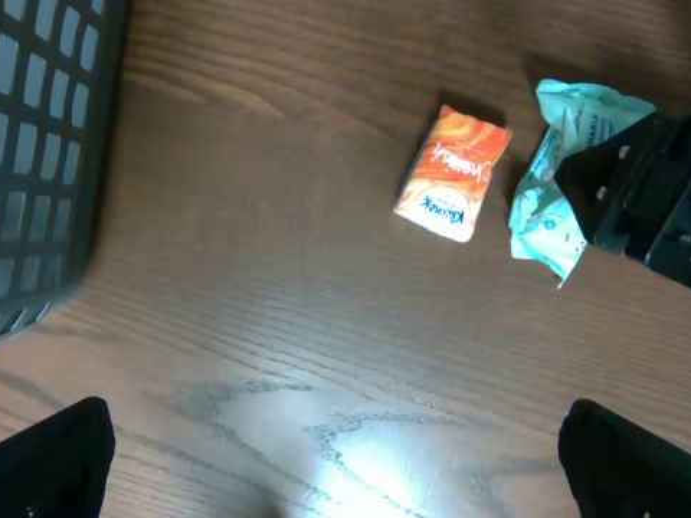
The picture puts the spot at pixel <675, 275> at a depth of 20.0 cm.
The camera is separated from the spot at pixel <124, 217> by 33.8 cm.
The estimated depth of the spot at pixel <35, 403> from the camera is 34.7 cm.
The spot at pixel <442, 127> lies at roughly 28.8 cm from the camera.
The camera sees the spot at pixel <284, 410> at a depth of 33.3 cm.
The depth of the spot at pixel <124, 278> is 33.9 cm.
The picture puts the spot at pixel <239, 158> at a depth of 33.1 cm.
